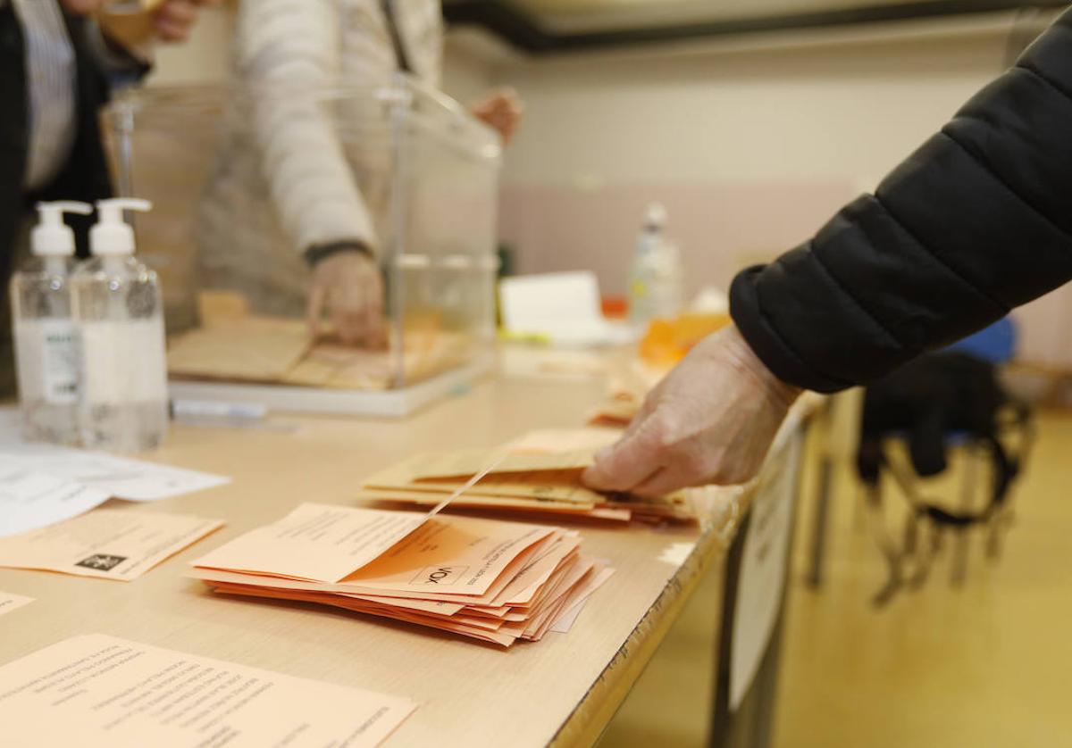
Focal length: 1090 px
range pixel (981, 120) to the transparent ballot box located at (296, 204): 693 mm
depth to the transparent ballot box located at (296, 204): 1152 mm
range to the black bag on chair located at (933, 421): 2185 mm
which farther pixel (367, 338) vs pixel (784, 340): Pixel (367, 338)
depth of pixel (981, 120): 730 mm
